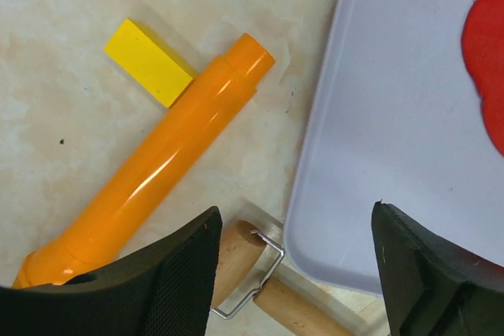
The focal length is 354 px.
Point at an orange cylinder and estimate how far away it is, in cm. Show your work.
Location: (163, 158)
Edges: (128, 158), (167, 194)
Apparent size = √((167 - 128)² + (194 - 158)²) = 53 px
Physical size ≈ 3.2 cm
Depth = focal length · physical size / apparent size = 354 · 3.2 / 53 = 21.4 cm
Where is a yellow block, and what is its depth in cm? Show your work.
Location: (148, 71)
Edges: (116, 30), (182, 90)
Apparent size = √((182 - 116)² + (90 - 30)²) = 89 px
Physical size ≈ 5.0 cm
Depth = focal length · physical size / apparent size = 354 · 5.0 / 89 = 19.9 cm
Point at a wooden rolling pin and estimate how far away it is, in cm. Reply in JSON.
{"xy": [301, 316], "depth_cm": 23.6}
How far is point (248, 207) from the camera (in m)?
0.246
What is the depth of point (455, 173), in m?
0.232
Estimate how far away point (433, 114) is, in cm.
22.5
